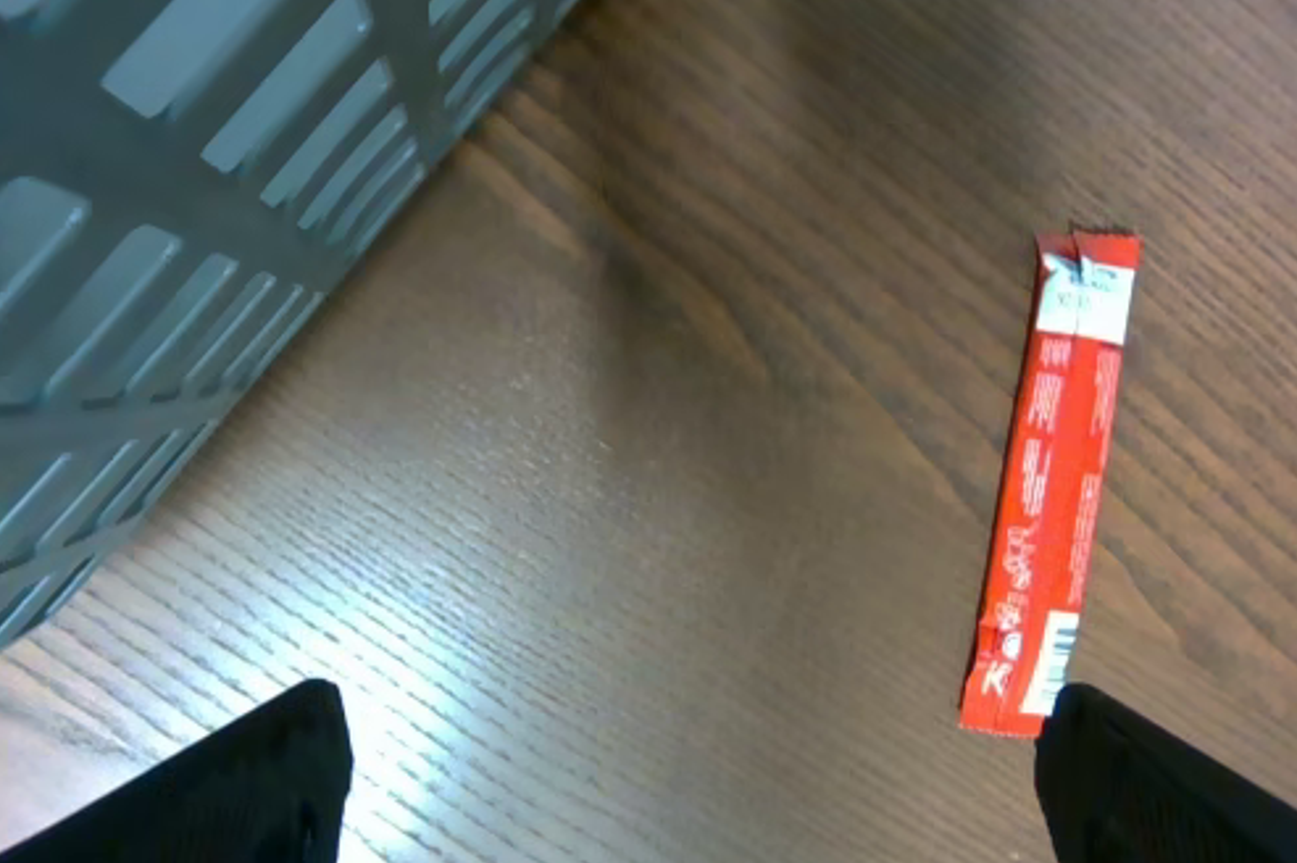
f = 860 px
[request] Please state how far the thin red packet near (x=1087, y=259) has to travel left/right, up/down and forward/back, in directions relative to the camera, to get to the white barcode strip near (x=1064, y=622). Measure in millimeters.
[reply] 9 mm left; 111 mm down; 5 mm back
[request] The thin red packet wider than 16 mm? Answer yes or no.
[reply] yes
